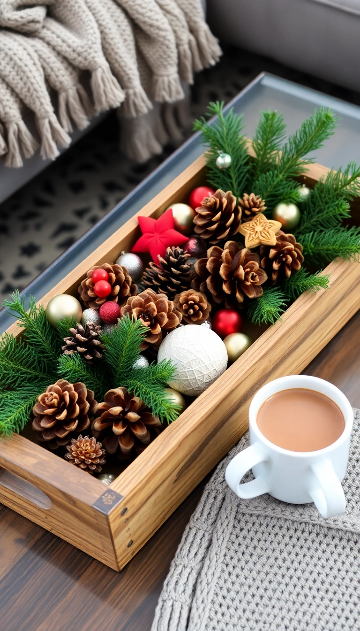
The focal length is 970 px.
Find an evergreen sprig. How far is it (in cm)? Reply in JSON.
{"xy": [225, 144], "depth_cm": 106.2}
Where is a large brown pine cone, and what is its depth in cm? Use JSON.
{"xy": [124, 423], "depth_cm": 87.9}
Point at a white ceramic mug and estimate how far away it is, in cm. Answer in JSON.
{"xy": [294, 464], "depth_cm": 83.1}
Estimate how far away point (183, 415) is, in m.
0.869
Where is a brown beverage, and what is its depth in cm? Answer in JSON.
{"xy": [300, 420], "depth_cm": 86.9}
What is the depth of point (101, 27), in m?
1.339
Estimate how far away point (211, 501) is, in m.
0.910
